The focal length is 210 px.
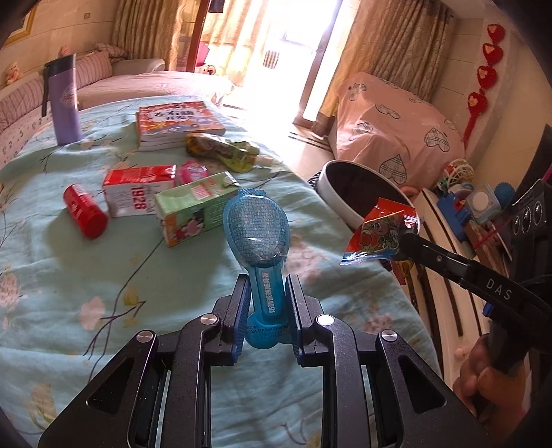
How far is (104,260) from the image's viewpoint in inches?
6.46

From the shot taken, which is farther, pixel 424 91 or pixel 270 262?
pixel 424 91

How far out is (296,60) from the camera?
2.52 m

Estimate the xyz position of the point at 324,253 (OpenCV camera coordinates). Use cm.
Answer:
(6.7, 3.1, 23.6)

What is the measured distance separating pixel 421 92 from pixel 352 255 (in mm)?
2313

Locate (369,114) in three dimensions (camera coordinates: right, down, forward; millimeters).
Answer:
(705, -762, 1185)

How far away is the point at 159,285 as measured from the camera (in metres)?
0.17

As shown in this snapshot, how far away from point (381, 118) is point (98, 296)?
5.215 feet

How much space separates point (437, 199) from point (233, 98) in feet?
8.29

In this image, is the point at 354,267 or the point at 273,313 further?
the point at 354,267

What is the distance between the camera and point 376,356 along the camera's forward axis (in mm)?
60

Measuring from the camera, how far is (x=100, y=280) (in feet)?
0.49

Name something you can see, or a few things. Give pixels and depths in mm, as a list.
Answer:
- blue packet (257, 234): 126 mm
- can (84, 215): 162 mm
- green pouch (224, 151): 316 mm

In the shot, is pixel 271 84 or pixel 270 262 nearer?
pixel 270 262

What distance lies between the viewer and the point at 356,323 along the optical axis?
0.18 meters

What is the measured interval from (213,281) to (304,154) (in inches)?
63.79

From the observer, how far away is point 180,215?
0.589ft

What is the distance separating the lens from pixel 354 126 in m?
1.26
